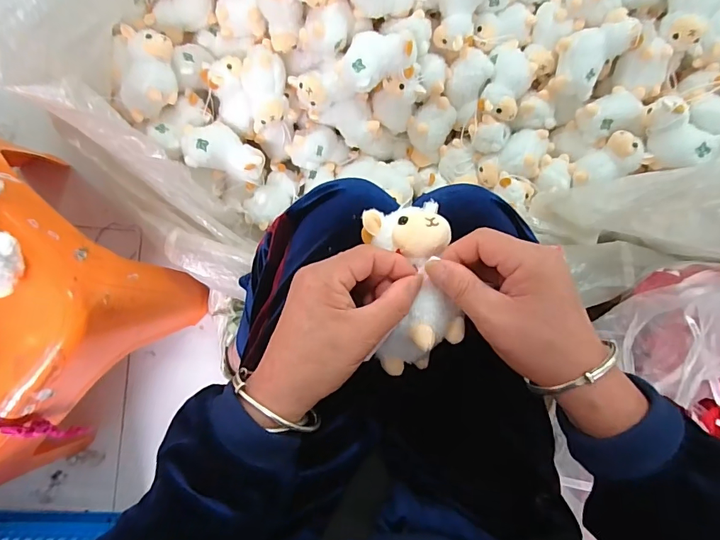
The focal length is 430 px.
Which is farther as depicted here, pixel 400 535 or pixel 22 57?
pixel 22 57

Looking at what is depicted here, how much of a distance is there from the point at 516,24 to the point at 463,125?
0.166 m

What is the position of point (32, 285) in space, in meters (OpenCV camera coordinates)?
(-0.333, 0.016, 0.438)

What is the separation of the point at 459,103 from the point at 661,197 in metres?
0.335

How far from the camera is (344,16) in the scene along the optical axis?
62.2 cm

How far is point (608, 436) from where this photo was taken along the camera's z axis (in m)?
0.267

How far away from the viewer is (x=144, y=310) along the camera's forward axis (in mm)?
567

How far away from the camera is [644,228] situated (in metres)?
0.513

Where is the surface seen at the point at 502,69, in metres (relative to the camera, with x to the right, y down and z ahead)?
(0.219, -0.309, 0.664)

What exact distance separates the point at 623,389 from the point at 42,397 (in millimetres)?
531

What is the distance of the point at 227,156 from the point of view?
0.671m

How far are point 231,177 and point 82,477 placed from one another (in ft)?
1.891

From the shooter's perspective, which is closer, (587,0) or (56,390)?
(56,390)

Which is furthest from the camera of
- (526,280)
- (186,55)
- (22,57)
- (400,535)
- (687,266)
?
(186,55)

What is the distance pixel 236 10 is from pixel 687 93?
2.232 feet

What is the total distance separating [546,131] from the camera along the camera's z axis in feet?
2.239

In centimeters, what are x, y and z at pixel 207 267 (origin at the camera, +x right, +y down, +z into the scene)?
(-22.2, -0.4, 62.7)

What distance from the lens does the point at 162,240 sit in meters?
0.636

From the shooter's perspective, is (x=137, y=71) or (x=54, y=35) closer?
(x=54, y=35)

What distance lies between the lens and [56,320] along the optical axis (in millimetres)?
438

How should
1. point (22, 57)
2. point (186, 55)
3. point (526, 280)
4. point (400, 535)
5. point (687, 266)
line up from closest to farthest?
point (526, 280) → point (400, 535) → point (22, 57) → point (687, 266) → point (186, 55)

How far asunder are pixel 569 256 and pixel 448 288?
376 mm

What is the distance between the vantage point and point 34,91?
1.474 ft
